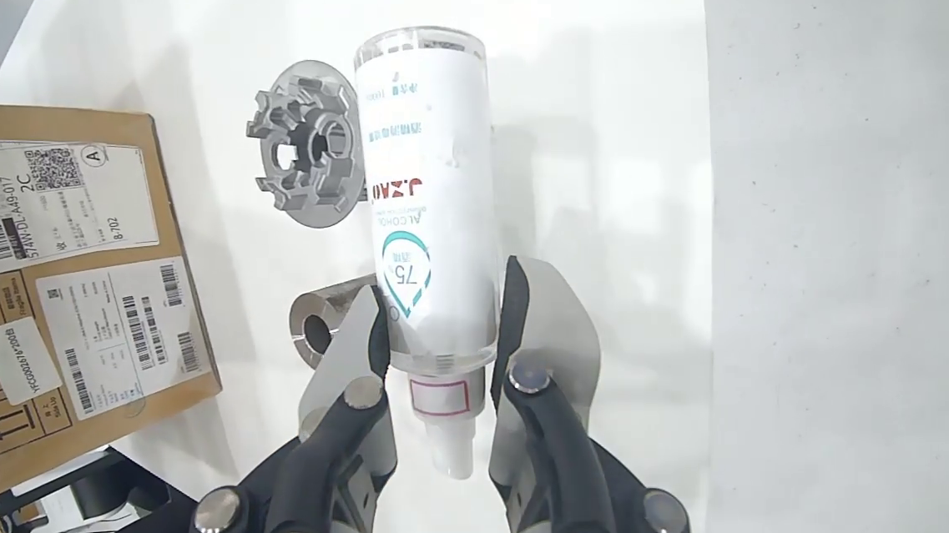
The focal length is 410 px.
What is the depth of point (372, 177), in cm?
10.2
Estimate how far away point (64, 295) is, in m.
0.249
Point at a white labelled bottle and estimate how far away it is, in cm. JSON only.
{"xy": [421, 79], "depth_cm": 8.9}
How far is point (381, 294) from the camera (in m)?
0.113
